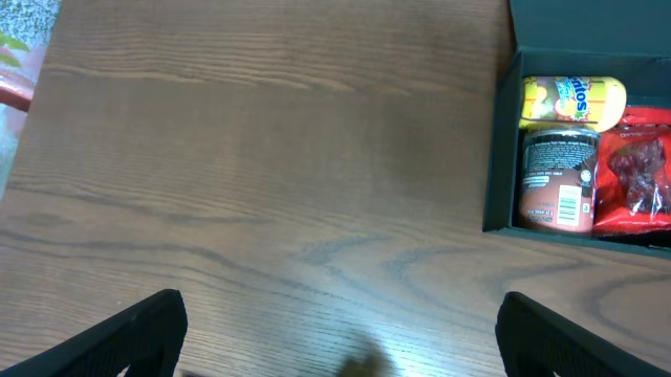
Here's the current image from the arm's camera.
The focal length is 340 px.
Report the yellow bottle's offset above or below the gripper's aim line in the gripper frame.
You need 0.3 centimeters up.
The gripper tips — how far from the can at pixel x=560, y=148?
It's 32.0 centimeters.
In this picture, the yellow bottle is left of the gripper or right?
right
whats the distance gripper tips -> the red snack bag at pixel x=634, y=147
Looks like 39.0 centimeters.
Camera distance of the yellow bottle?
33.6 centimeters, roughly.
